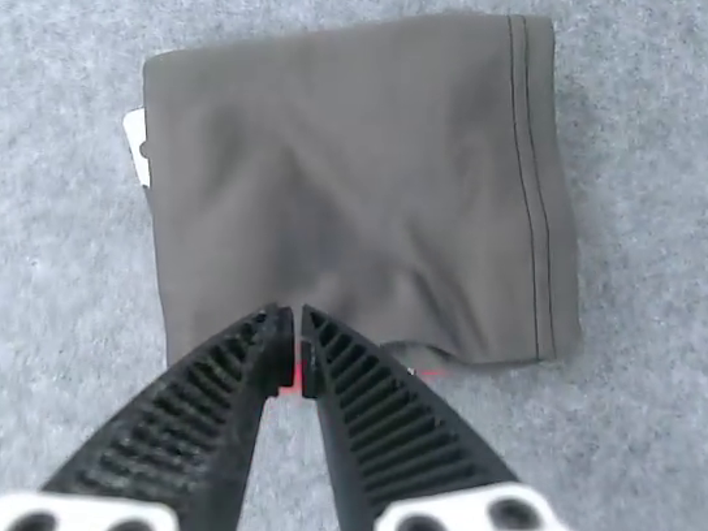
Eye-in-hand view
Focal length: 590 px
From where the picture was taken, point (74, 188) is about 294 millimeters away.
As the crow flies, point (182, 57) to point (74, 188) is 90 millimeters.
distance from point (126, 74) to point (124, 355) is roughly 142 millimeters
